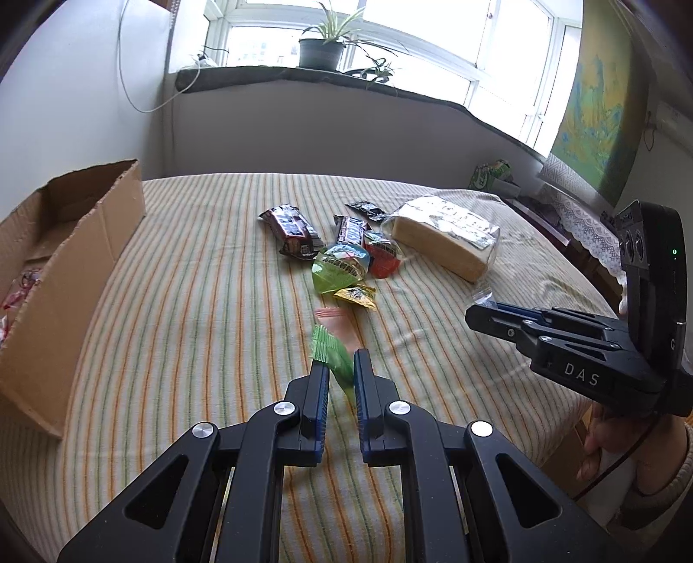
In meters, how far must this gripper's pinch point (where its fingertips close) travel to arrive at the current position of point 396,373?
0.041

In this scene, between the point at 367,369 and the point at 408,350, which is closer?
the point at 367,369

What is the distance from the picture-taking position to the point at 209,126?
1.873ft

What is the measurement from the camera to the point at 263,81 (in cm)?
52.7

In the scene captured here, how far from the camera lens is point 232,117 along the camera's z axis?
1.884 ft

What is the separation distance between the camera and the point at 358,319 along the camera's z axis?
6.90 inches

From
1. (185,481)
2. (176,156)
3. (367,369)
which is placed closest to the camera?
(185,481)

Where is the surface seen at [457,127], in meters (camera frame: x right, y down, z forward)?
(0.402, -0.559, 0.741)

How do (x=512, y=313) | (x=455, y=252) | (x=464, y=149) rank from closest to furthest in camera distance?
(x=512, y=313)
(x=455, y=252)
(x=464, y=149)

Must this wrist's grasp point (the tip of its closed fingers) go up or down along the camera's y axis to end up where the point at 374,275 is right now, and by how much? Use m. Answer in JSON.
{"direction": "up", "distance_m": 0.046}

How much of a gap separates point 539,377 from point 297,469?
0.188 m

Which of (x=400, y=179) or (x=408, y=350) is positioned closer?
(x=408, y=350)

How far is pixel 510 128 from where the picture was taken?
1.510 metres

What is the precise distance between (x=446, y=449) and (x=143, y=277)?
0.698 ft

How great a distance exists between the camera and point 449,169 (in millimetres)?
859

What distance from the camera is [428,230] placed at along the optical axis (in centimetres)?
24.3

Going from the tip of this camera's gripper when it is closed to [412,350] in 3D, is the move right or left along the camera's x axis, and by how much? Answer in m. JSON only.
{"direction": "right", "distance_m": 0.046}

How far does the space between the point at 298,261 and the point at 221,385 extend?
0.394 feet

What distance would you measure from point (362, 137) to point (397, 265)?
2.130 feet

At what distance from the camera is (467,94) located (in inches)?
51.07

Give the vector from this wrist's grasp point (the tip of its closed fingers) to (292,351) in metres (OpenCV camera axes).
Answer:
(-0.028, 0.001, 0.018)

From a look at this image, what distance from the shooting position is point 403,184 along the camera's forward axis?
16.34 inches

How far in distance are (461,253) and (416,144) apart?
70.5 cm

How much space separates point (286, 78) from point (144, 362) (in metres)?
0.737

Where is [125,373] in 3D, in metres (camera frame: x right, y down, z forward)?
(-0.122, 0.048, 0.108)

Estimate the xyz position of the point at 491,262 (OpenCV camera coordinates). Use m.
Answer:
(0.155, -0.027, 0.244)

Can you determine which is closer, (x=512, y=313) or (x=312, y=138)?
(x=512, y=313)
